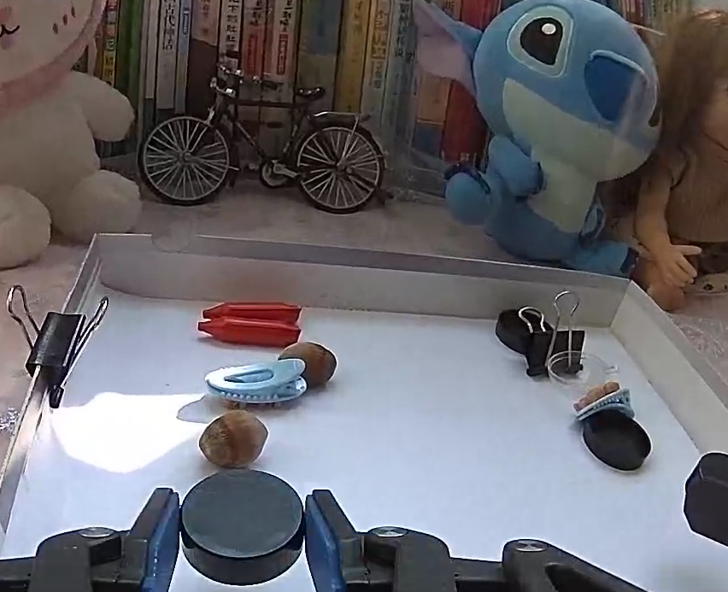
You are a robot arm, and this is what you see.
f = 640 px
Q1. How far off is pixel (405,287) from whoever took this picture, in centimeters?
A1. 32.7 cm

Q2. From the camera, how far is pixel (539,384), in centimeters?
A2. 30.1 cm

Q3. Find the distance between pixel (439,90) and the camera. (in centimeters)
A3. 49.6 cm

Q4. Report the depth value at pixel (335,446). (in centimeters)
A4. 23.8 cm

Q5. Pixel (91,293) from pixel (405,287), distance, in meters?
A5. 0.154 m

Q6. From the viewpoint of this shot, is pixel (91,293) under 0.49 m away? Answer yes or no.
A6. Yes

